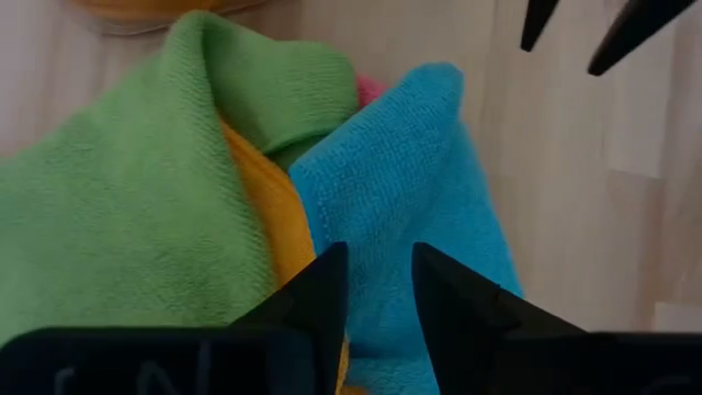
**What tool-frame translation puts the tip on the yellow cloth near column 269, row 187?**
Left 0.041m, up 0.016m and forward 0.026m

